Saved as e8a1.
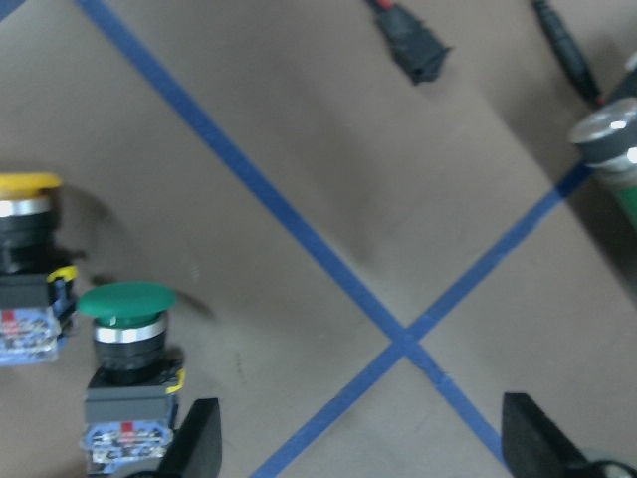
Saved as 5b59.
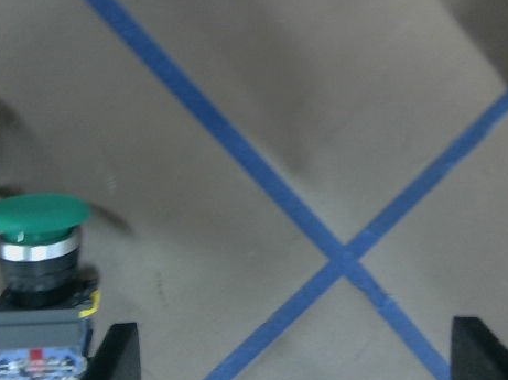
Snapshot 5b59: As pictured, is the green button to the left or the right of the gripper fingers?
left
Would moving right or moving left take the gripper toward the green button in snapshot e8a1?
left
